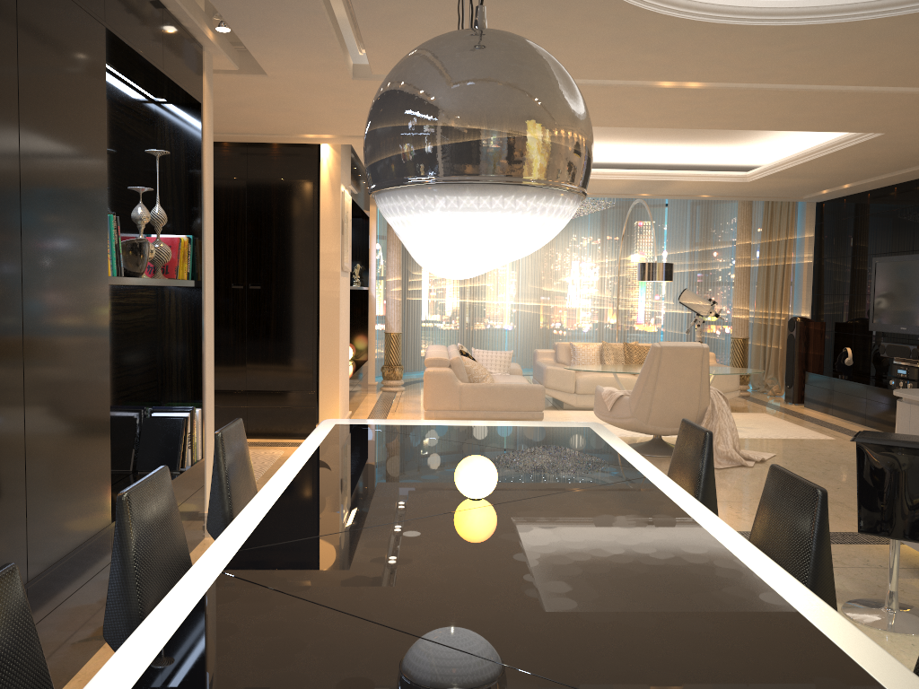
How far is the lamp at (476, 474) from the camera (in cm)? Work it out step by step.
Endpoints: (476, 454), (476, 499)
True size: about 13.0 cm
Size in pixels = 499 - 454 = 45 px
Focal length: about 800 px
Depth = focal length * true size / size in pixels = 800 * 13.0 / 45 = 231.1 cm
